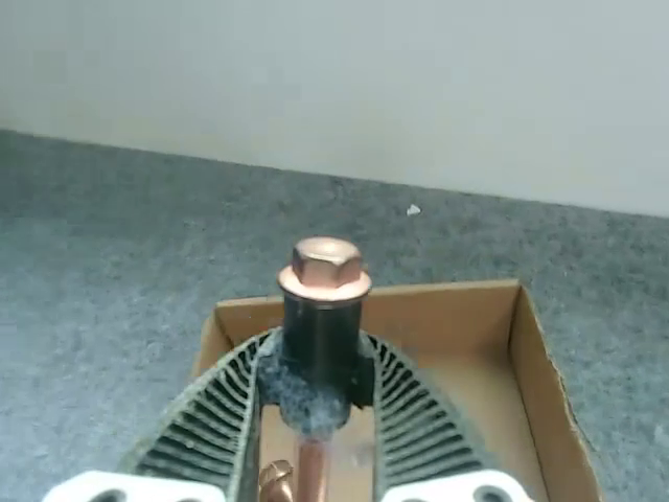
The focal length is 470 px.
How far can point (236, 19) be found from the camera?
34.7 centimetres

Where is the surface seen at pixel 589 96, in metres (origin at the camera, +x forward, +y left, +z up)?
(0.291, -0.149, 0.095)

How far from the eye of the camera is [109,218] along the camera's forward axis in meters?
0.41

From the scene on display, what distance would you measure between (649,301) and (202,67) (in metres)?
0.36

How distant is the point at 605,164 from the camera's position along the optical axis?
0.32 m

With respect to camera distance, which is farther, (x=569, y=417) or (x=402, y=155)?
(x=402, y=155)

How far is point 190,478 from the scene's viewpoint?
78 mm

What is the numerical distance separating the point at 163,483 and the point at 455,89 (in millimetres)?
304

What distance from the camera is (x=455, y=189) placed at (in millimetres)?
375

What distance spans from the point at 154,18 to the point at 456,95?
24.5 centimetres

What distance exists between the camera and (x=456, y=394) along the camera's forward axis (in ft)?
0.80

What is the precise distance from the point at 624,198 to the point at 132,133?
0.44 metres

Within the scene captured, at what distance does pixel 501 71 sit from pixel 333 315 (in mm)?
259

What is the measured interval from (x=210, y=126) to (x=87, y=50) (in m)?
0.13

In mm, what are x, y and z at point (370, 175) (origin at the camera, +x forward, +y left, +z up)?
(399, -20, 65)

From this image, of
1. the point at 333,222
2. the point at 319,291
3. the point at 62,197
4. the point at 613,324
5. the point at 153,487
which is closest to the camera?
the point at 153,487

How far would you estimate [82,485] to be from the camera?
0.07 meters

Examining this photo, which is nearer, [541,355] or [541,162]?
[541,355]

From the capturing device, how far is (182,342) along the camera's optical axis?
0.29 m

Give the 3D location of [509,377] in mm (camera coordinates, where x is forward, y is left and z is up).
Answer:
(247, -85, -66)

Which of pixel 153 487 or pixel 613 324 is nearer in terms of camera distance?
pixel 153 487

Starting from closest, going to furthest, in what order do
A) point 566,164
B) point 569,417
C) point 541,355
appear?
point 569,417 < point 541,355 < point 566,164

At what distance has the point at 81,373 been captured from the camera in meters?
0.29
